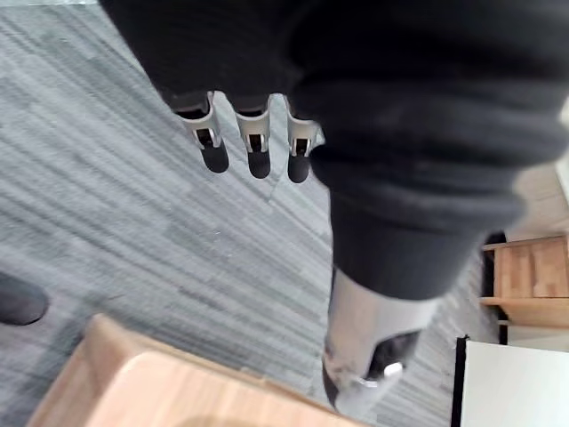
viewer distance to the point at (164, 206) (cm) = 58.9
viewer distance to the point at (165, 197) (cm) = 59.3
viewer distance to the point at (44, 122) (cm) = 47.9
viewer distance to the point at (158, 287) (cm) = 55.9
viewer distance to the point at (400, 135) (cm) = 4.1
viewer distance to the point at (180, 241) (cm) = 60.0
